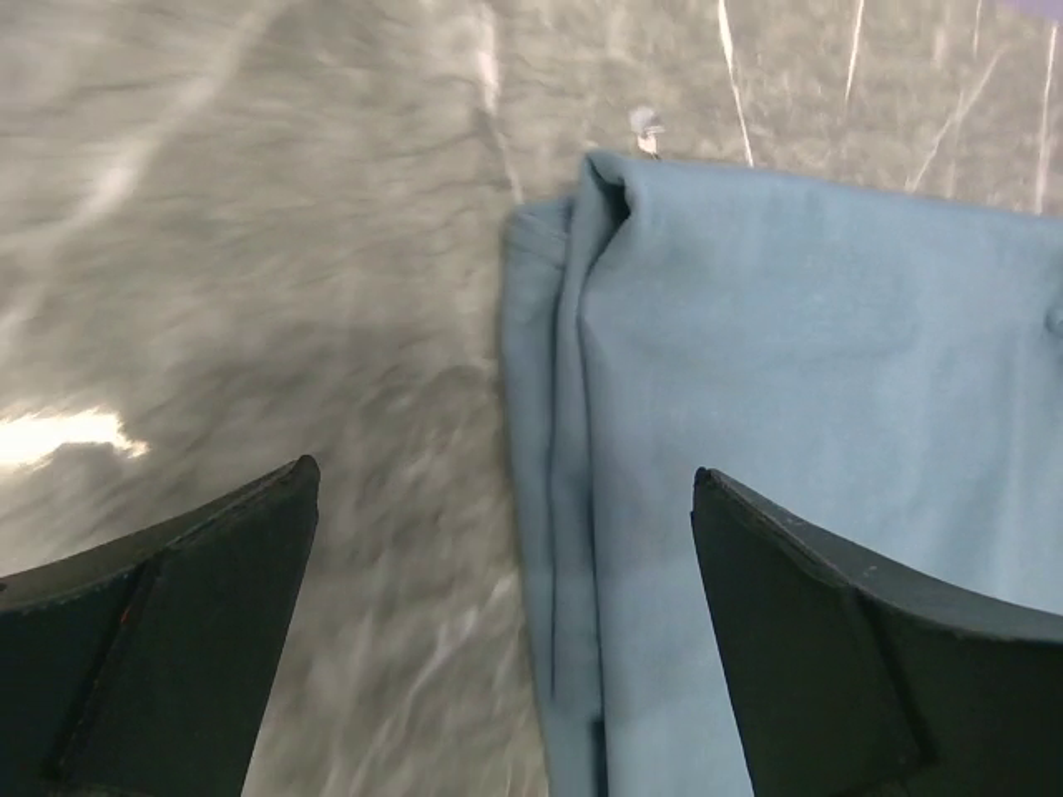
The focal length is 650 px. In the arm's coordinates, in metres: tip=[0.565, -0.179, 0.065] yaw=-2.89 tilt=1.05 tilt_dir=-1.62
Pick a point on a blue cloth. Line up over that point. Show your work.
Blue cloth: at (842, 347)
Spot straight below the gripper: (444, 476)
Error right in the image ≈ 0.154 m
Error up in the image ≈ 0.050 m
Image right, in the arm's axes = (cos(yaw), sin(yaw)) = (cos(-2.89), sin(-2.89)) = (-0.969, -0.249)
Image up, in the arm's axes = (-sin(yaw), cos(yaw)) = (0.249, -0.969)
Move = error right × image right + error up × image up = 0.154 × (-0.969, -0.249) + 0.050 × (0.249, -0.969) = (-0.137, -0.087) m
Target = tip + move = (0.565, -0.179) + (-0.137, -0.087) = (0.428, -0.266) m
Length of the move = √((-0.137)² + (-0.087)²) = 0.162 m
Lined up to begin with (within 0.02 m)? 0.162 ≥ 0.02, so no
